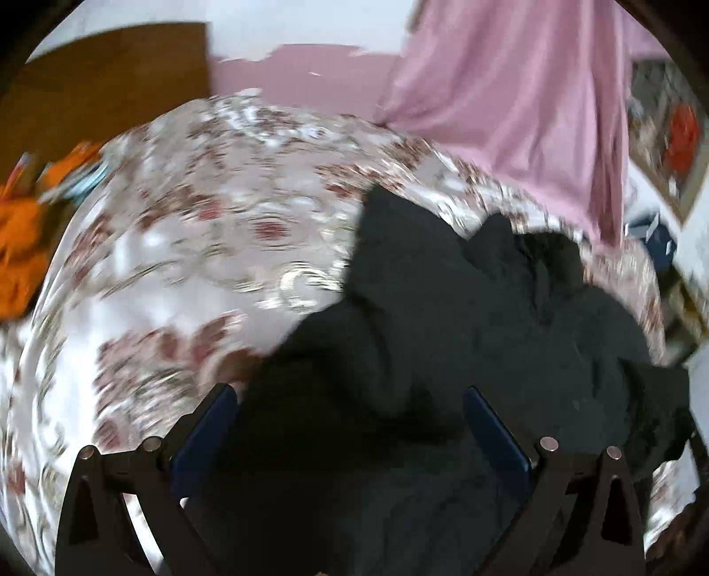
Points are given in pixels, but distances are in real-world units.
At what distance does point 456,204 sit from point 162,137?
83.9cm

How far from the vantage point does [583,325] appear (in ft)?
0.91

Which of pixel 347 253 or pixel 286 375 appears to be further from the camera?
pixel 347 253

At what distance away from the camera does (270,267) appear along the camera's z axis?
224mm

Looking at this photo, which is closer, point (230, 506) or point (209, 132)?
point (230, 506)

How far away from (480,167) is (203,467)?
1125mm

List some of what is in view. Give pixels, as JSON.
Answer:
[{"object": "large black garment", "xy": [465, 319]}]

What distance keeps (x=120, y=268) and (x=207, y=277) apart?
0.11 meters

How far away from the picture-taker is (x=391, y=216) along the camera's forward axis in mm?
268

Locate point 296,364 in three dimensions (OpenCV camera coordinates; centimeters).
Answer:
(-3.3, 3.4, 16.6)

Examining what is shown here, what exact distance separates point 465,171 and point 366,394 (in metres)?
0.76

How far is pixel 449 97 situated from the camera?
70.2 centimetres

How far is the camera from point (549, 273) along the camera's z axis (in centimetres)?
33.8

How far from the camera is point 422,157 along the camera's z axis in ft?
2.00

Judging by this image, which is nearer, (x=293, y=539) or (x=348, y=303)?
(x=293, y=539)

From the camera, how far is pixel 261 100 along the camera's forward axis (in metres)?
0.75

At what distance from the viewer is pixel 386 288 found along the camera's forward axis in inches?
8.32

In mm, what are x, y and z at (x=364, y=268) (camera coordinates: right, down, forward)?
(12, -34, 223)
